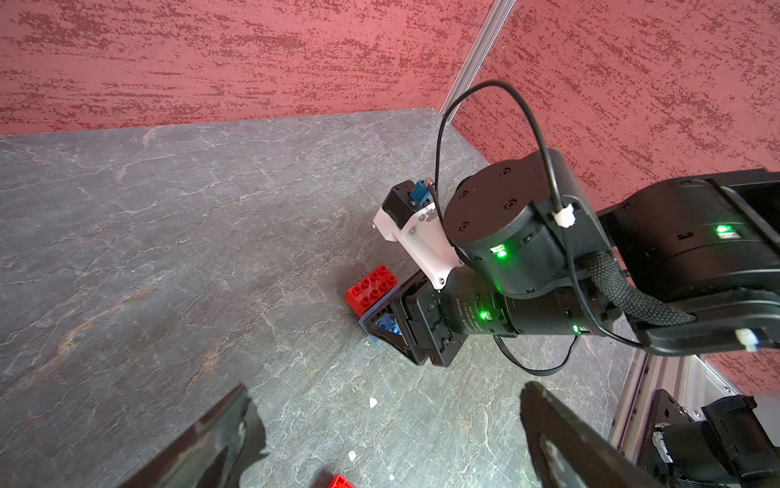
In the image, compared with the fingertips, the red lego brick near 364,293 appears higher.
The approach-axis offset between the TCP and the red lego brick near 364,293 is 208 mm.
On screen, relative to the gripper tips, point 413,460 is lower.
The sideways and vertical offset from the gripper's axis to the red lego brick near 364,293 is 28 mm to the left and 115 mm down.
